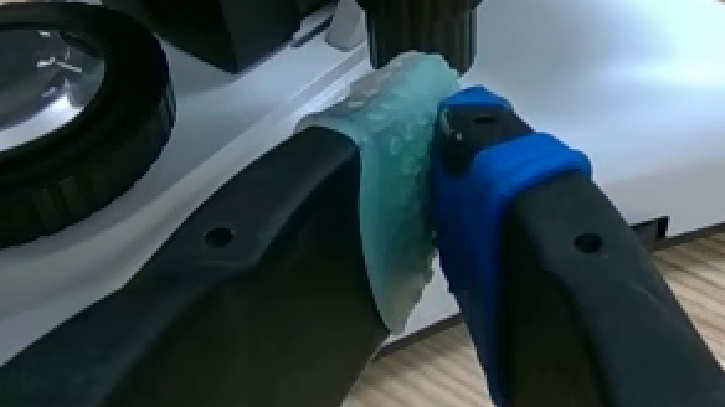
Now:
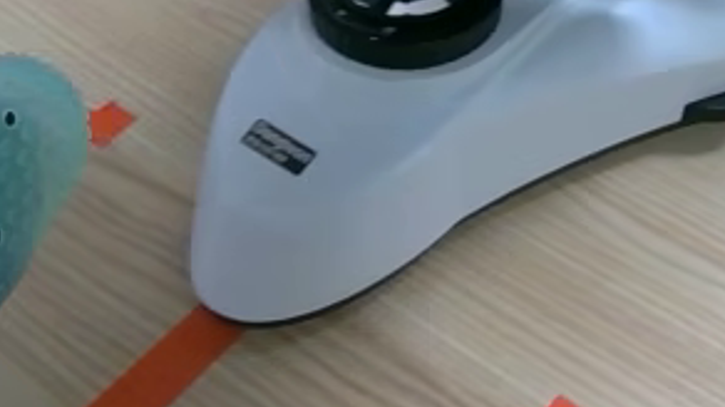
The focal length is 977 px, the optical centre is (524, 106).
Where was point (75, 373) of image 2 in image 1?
out of view
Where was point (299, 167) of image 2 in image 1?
out of view
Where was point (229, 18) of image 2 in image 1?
out of view
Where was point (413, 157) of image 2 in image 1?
out of view
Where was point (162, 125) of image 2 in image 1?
out of view
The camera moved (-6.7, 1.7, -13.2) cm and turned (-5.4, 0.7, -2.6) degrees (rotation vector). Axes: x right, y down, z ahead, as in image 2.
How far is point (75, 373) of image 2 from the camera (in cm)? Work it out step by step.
Same point in image 1: out of view, so can't triangulate
Depth by eye ≈ 30.7 cm
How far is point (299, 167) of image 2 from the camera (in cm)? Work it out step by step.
Same point in image 1: out of view, so can't triangulate
Depth by eye ≈ 30.0 cm
